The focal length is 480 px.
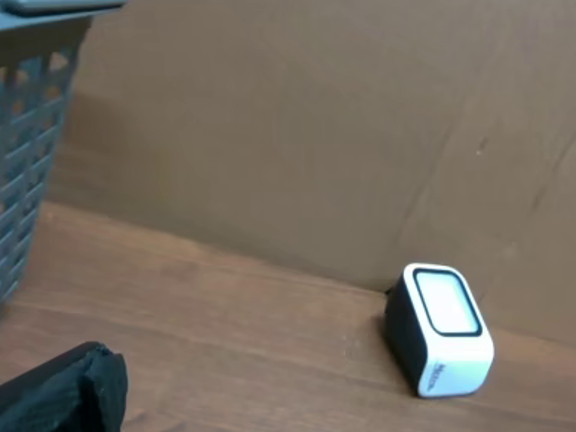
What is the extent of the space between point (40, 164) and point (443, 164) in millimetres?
406

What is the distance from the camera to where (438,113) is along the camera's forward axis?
525mm

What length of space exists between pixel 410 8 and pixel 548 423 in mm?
471

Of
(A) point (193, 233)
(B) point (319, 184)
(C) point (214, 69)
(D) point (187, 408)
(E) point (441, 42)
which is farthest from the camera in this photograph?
(A) point (193, 233)

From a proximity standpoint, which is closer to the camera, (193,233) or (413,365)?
(413,365)

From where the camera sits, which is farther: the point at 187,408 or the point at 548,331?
the point at 548,331

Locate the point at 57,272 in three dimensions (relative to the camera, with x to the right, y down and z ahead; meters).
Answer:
(-0.223, 0.055, 0.503)

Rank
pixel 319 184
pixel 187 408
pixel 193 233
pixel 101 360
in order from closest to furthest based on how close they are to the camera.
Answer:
1. pixel 101 360
2. pixel 187 408
3. pixel 319 184
4. pixel 193 233

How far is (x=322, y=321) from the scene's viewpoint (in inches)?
21.73

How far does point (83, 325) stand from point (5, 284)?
89 millimetres

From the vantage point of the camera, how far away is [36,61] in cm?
28.0

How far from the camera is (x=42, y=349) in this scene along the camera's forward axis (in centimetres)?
41.9

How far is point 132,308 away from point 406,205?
0.324 meters

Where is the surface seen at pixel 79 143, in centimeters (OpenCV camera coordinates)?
(-23.7, -8.4, 58.4)

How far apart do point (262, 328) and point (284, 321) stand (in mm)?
30

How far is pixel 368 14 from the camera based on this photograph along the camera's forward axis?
485 mm

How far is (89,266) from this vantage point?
525 mm

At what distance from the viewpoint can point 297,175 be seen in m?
0.578

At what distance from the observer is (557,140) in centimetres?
52.5

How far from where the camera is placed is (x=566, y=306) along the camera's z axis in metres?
0.628

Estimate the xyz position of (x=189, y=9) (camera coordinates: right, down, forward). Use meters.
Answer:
(-0.100, -0.212, 0.504)

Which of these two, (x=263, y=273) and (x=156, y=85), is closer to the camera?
(x=156, y=85)

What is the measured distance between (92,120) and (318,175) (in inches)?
10.34
